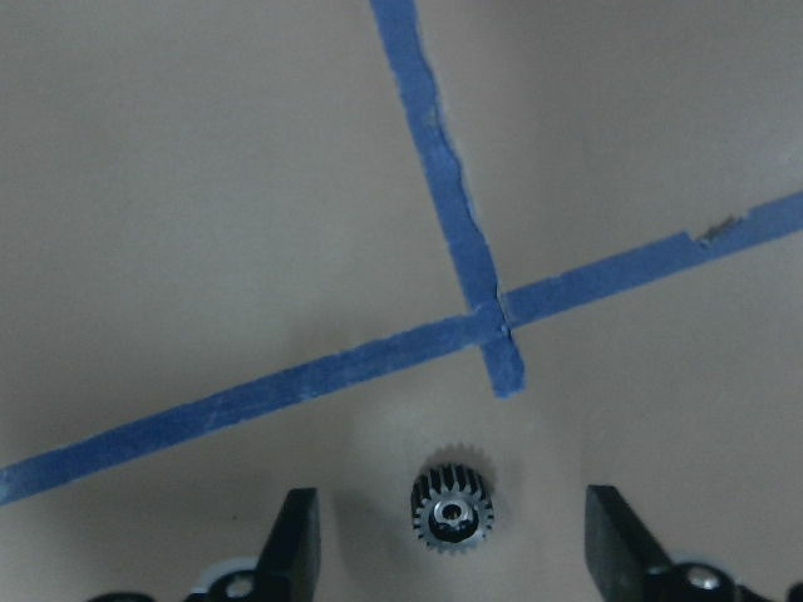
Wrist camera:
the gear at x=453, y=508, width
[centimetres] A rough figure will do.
2 centimetres
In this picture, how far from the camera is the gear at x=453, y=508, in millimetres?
160 millimetres
